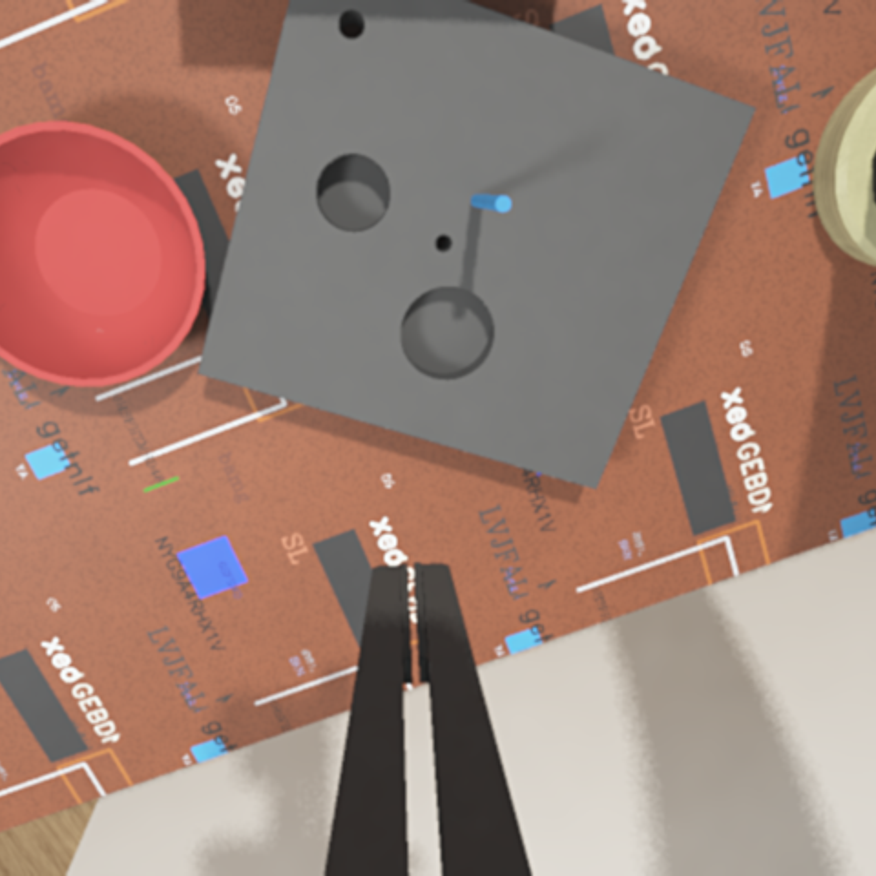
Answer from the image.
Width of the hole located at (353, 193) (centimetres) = 3.0
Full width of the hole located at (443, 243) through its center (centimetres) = 0.7
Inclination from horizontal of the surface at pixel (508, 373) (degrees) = 0
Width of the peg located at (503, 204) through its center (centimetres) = 0.5
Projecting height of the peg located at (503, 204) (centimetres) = 6.1
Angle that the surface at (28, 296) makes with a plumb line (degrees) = 47
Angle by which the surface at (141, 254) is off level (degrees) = 0
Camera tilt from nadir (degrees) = 19
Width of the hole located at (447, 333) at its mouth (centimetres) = 4.0
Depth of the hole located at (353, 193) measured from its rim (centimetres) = 1.7
